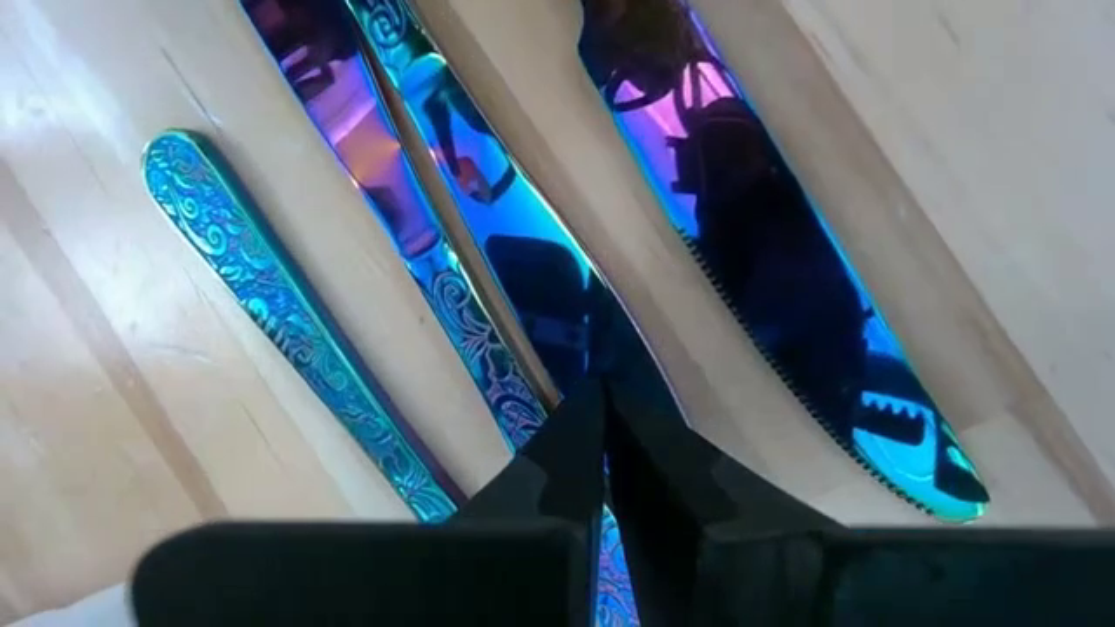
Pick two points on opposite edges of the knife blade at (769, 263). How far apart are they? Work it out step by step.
Actual span ≈ 1.9 cm
Opposite edges: (720, 295), (828, 228)
Span in the image = √((828 - 720)² + (295 - 228)²) = 127 px
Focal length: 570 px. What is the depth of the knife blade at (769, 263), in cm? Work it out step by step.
Depth = focal length × actual span / span in the image = 570 × 1.9 / 127 = 8.5 cm
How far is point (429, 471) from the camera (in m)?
0.11
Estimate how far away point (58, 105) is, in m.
0.12
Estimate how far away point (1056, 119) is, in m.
0.08
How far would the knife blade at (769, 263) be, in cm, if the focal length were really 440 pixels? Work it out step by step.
Depth = focal length × actual span / span in the image = 440 × 1.9 / 127 = 6.6 cm
